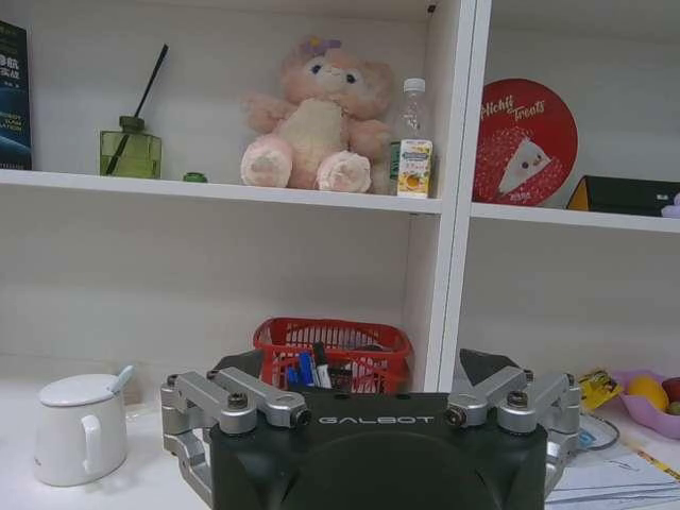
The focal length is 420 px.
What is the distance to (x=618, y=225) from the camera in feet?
1.756

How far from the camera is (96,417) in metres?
0.453

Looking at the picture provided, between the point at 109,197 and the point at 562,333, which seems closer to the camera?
the point at 109,197

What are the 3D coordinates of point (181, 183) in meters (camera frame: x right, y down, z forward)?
(-0.201, -0.098, 0.524)

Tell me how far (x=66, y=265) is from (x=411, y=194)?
658mm

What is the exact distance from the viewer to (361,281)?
2.590 feet

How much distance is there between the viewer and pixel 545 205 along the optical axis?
697 millimetres

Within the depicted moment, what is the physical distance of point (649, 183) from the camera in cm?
67.1

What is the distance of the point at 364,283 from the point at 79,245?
541 mm

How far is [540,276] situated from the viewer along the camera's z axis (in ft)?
2.589

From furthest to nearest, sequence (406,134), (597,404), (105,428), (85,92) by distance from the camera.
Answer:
1. (85,92)
2. (597,404)
3. (406,134)
4. (105,428)

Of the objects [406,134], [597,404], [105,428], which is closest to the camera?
[105,428]

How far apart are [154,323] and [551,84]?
2.800ft

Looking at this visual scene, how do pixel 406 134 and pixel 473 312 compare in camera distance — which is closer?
pixel 406 134

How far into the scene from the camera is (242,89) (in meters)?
0.748

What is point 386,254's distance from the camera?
0.784 m

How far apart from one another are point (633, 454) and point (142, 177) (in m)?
0.839

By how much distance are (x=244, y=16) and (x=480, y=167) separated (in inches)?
19.25

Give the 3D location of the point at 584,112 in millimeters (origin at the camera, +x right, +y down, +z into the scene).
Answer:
(439, -269, 748)

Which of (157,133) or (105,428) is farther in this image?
(157,133)

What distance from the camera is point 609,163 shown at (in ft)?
2.493

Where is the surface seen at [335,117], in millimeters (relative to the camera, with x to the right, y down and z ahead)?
(-9, -227, 658)

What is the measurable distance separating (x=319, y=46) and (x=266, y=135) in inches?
7.64
